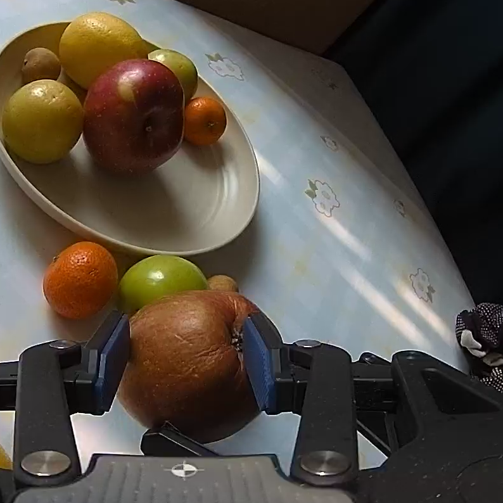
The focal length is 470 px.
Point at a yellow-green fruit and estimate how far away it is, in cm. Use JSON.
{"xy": [44, 115], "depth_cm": 23.9}
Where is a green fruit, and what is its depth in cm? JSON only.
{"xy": [160, 275], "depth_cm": 22.6}
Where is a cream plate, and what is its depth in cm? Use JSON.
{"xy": [188, 207], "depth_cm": 31.5}
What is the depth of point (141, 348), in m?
0.151
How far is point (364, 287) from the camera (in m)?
0.384
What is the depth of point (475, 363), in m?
0.398
